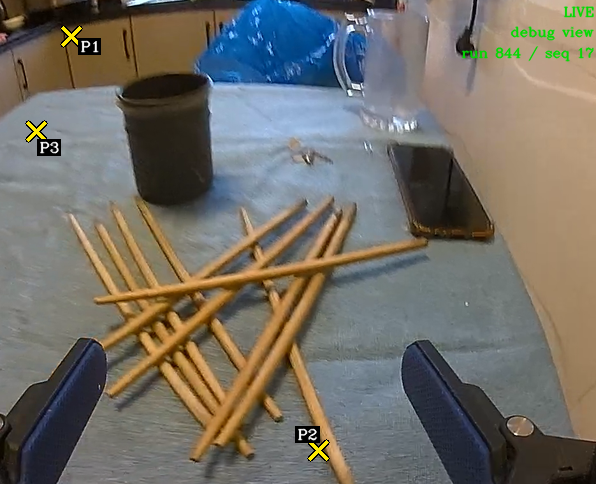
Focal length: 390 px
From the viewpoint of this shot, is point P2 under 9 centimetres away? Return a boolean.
false
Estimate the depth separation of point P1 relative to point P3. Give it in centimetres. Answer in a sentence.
It's 87.0 centimetres farther away.
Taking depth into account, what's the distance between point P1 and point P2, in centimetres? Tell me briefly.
About 181.6 centimetres apart.
